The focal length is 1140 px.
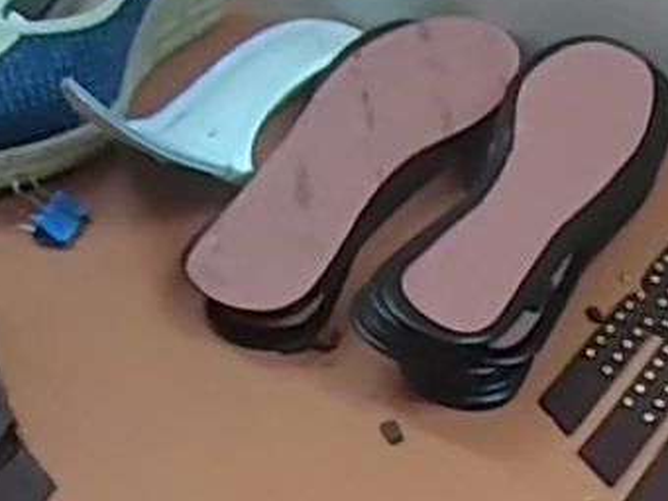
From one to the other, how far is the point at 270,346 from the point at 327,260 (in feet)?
0.137

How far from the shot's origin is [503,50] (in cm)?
58.0

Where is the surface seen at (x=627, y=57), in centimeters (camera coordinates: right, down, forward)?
(14.0, -9.2, 53.8)

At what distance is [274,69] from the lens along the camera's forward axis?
576mm

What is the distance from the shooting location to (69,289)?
485mm

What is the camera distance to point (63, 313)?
1.552 feet

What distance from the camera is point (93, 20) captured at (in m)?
0.532

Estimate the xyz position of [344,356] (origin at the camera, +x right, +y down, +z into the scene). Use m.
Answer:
(0.004, 0.043, 0.459)

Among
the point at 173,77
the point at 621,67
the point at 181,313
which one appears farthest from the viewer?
the point at 173,77

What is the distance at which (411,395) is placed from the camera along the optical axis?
0.442 m

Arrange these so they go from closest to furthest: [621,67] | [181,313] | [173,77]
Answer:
[181,313] → [621,67] → [173,77]

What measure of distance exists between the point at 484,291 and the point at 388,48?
0.193 metres

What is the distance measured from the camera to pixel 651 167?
51.4 cm

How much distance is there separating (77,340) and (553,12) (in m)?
0.335

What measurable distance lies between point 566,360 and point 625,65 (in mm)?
157

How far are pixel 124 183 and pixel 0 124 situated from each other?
61mm

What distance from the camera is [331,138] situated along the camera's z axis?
20.42 inches

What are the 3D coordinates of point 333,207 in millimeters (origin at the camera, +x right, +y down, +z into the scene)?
(0, -18, 486)

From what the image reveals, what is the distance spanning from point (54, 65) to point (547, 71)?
22.1 cm

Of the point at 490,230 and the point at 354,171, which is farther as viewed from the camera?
the point at 354,171

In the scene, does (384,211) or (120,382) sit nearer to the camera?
(120,382)

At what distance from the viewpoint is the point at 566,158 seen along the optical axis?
0.480 m

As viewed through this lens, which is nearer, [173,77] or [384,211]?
[384,211]
